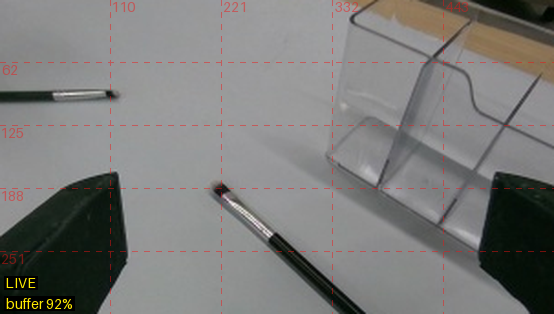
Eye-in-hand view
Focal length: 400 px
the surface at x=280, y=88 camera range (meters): 0.316
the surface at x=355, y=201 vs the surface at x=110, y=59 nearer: surface at x=355, y=201
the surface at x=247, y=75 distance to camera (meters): 0.326
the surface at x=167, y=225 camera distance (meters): 0.230
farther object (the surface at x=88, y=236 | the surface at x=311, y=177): surface at x=311, y=177
